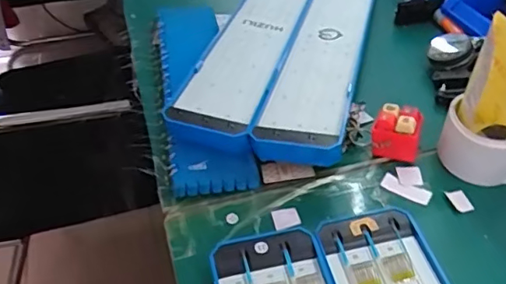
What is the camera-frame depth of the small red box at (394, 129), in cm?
54.4
